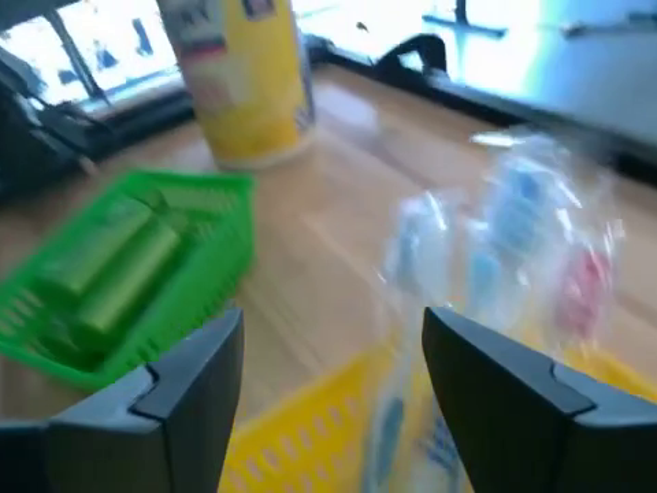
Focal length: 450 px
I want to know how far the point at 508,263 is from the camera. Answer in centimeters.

16.0 cm.

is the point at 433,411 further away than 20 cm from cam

No.

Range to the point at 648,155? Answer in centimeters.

28.8 cm.

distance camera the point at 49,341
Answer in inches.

9.4 in.

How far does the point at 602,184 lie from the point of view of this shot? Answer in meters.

0.299 m.

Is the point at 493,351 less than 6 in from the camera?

Yes.

